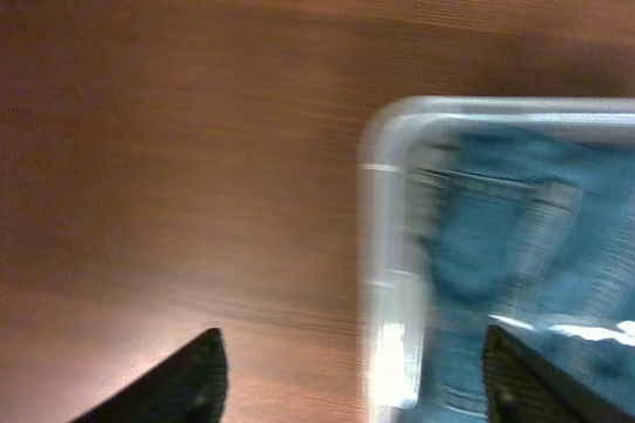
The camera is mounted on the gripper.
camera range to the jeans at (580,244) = 0.31 meters
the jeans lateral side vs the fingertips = Right
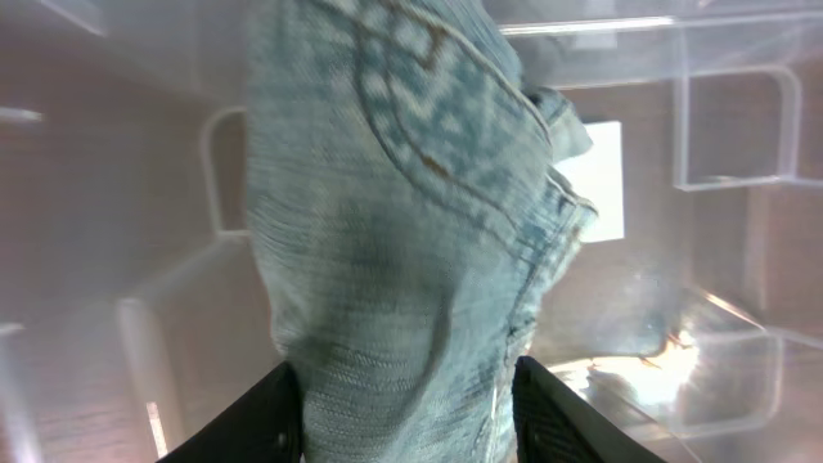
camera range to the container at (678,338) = 0.28 meters
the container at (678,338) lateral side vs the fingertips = Right
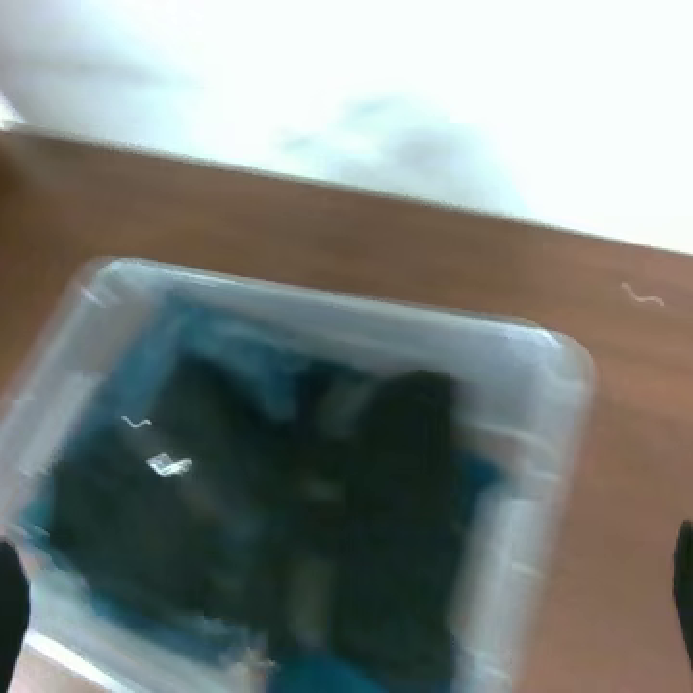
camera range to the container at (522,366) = 0.39 meters
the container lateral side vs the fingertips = Right
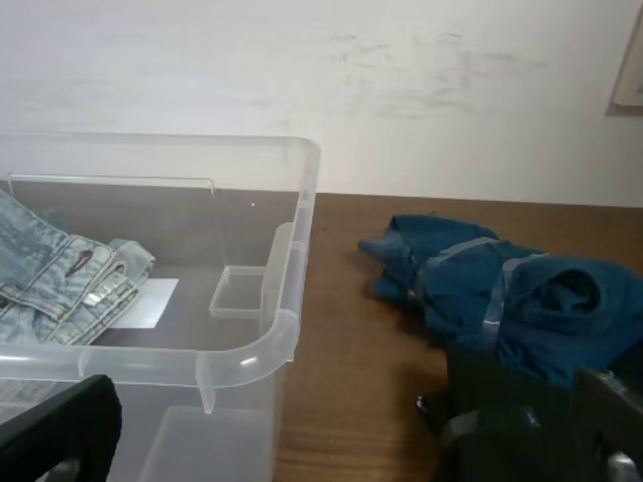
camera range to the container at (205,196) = 0.40 meters
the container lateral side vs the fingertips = Left
